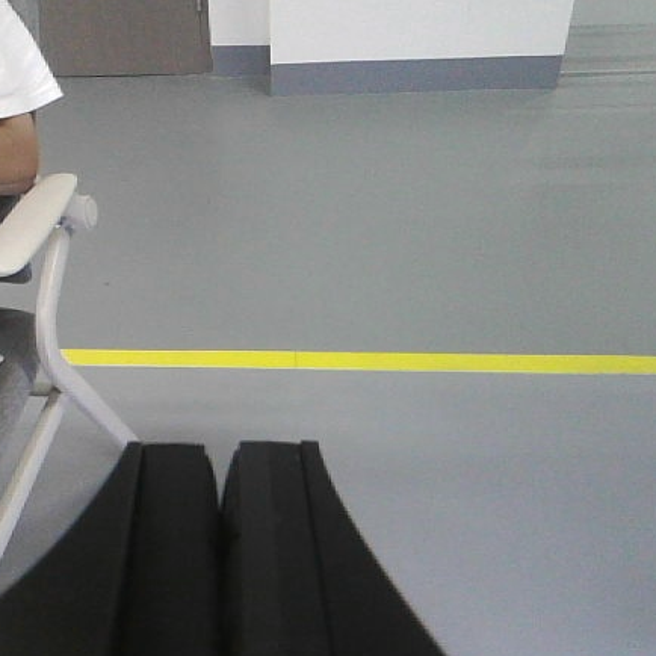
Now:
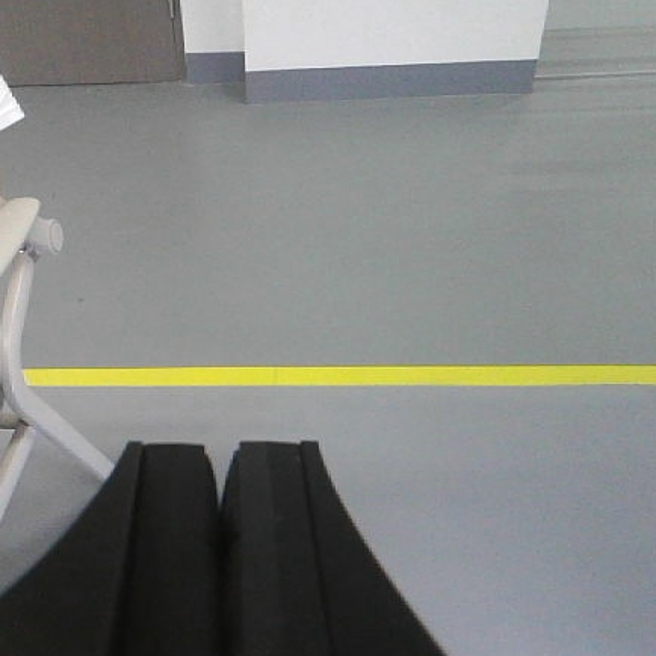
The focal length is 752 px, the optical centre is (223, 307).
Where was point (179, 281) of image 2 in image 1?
[202, 267]
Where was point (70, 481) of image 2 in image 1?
[98, 451]
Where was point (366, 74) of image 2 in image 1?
[391, 68]
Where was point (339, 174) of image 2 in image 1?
[362, 166]
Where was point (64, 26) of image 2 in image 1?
[92, 17]
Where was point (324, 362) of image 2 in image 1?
[343, 347]
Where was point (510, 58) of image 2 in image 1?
[535, 53]
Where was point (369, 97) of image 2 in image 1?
[393, 91]
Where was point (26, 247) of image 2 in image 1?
[63, 221]
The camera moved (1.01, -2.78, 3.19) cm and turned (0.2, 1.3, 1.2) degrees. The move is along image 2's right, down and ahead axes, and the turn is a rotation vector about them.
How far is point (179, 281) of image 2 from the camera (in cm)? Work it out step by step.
Same point in image 1: (202, 267)
Lens distortion: small
Without the rotation = (202, 267) rotated by (-0.2, -1.3, -1.2) degrees = (184, 270)
Disparity in y = 270 - 281 = -11 px
Pixels from centre = 270 - 307 = -37 px
Depth = (focal length · move down - pixels from centre · move ahead) / disparity = (752 · (-2.78) - (-37) · 3.19) / (-11) = (-2090.56 - (-118.03)) / (-11) = -1972.53 / (-11) = 179.3 cm
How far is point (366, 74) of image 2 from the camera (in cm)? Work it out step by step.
Same point in image 1: (391, 68)
Lens distortion: small
Without the rotation = (391, 68) rotated by (-0.2, -1.3, -1.2) degrees = (368, 69)
Disparity in y = 69 - 74 = -5 px, too small to triangulate
Depth ≈ 267.6 cm
